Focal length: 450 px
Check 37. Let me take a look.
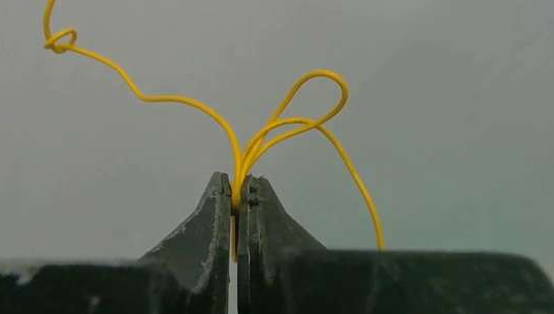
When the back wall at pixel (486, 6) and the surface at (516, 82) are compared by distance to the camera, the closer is the back wall at pixel (486, 6).
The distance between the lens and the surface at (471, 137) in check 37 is 384 millimetres.
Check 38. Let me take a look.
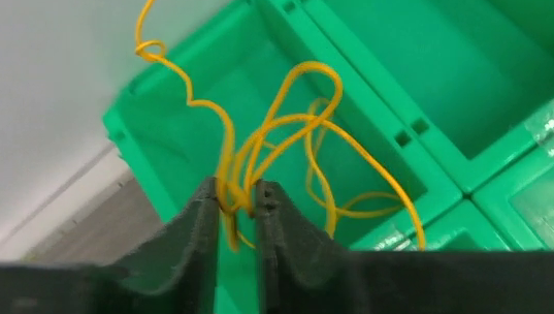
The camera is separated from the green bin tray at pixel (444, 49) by 287 millimetres.
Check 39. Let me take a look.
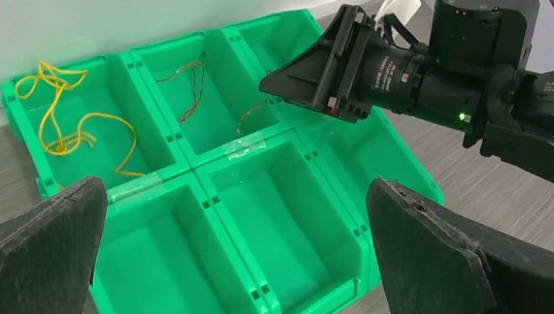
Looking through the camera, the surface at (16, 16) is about 378 millimetres away.
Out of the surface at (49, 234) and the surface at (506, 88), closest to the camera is the surface at (49, 234).
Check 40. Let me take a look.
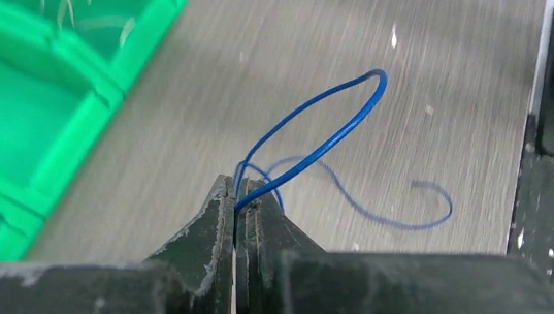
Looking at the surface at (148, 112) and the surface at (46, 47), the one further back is the surface at (148, 112).
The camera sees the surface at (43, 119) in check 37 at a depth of 245 millimetres.
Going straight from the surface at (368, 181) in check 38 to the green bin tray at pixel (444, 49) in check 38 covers 98 millimetres.
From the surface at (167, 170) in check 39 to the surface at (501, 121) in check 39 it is 280 millimetres.
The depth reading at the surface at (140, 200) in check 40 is 385 millimetres.
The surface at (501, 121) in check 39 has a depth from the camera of 353 millimetres.
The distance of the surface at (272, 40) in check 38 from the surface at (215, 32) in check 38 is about 48 millimetres.
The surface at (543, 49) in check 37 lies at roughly 364 millimetres from the camera.
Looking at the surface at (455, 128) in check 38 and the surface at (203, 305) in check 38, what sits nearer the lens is the surface at (203, 305) in check 38.
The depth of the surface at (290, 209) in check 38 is 114 millimetres.
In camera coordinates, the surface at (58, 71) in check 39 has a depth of 425 millimetres.
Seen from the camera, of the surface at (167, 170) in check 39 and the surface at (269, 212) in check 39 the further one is the surface at (269, 212) in check 39.
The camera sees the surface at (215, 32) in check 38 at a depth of 273 millimetres.
